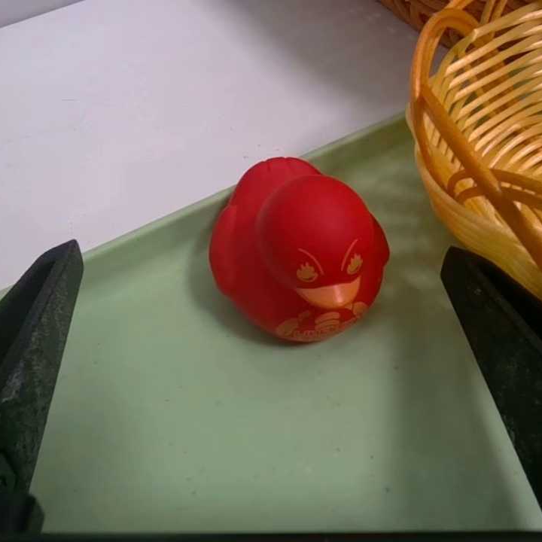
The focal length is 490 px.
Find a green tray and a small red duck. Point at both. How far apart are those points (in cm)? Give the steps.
Green tray: at (226, 430), depth: about 12.0 cm
Small red duck: at (299, 245), depth: about 10.1 cm
Difference across the image: about 4.7 cm
Depth difference = 12.0 - 10.1 = 1.9 cm
Total distance = sqrt(difference across the image^2 + depth difference^2) = sqrt(4.7^2 + 1.9^2) = 5.1 cm
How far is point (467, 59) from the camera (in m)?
0.130
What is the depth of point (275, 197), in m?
0.107
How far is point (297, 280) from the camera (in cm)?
10.4
